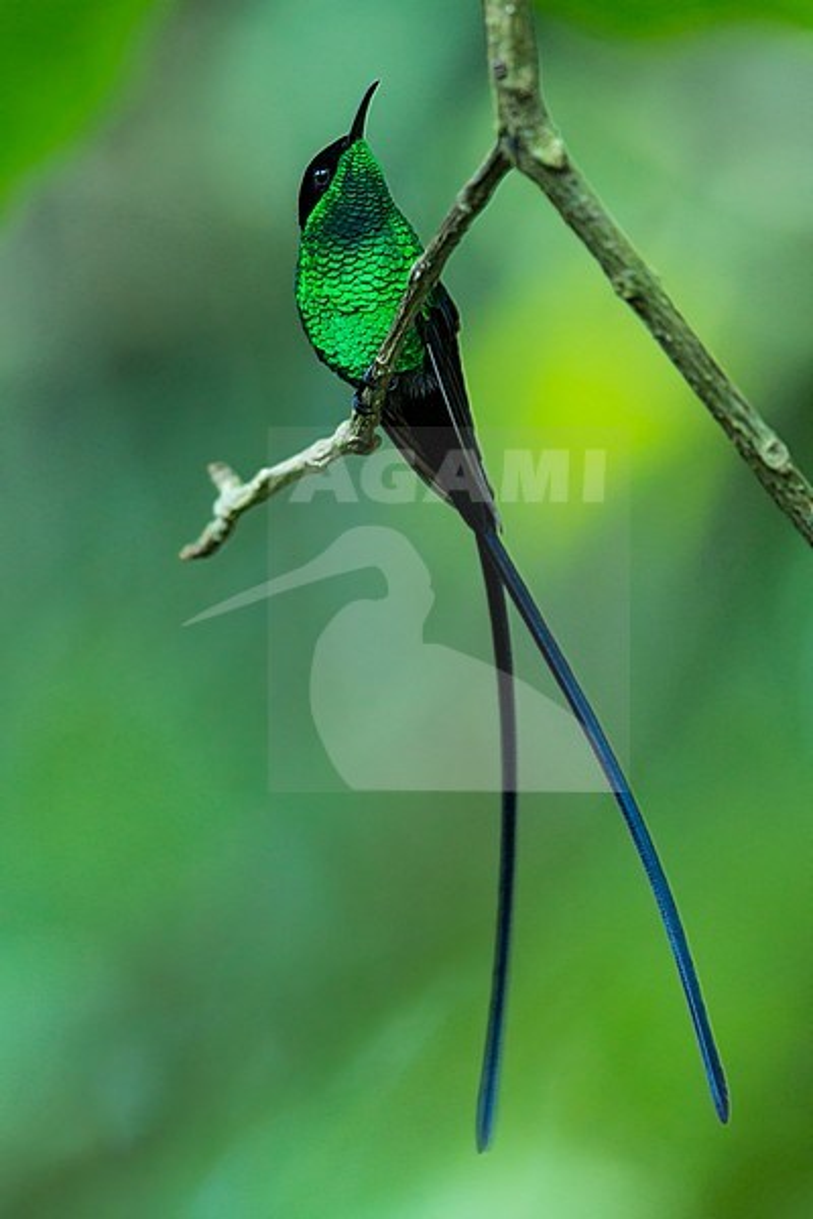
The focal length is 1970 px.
Operator: What's the camera's distance to the hummingbird located at 450,464, in millimetres?
Robot: 420
Operator: What's the physical length of the hummingbird located at 450,464, in millimetres?
Robot: 220
